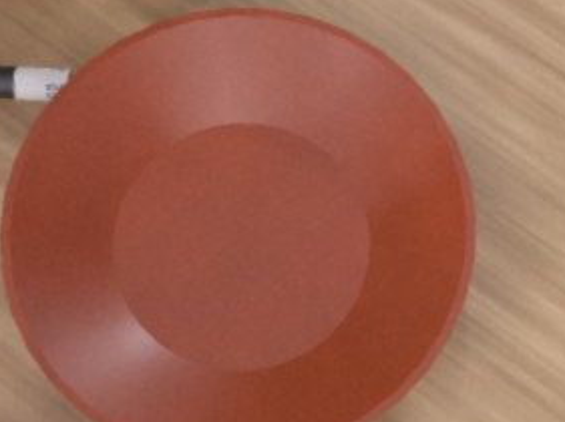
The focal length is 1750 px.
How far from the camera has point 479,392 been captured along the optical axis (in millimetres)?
530

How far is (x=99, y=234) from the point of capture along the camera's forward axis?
543 mm

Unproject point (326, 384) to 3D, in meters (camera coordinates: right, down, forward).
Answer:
(0.013, 0.052, 0.521)

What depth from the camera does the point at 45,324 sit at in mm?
521

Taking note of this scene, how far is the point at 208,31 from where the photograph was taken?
1.793 feet

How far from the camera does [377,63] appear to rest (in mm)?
539

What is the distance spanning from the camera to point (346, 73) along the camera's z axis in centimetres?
54.4

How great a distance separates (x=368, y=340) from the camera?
1.726 ft

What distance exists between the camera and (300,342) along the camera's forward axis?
1.749 ft

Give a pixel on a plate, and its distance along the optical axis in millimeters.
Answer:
(238,236), 544 millimeters

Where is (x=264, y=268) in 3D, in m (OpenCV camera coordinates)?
(-0.006, 0.018, 0.540)
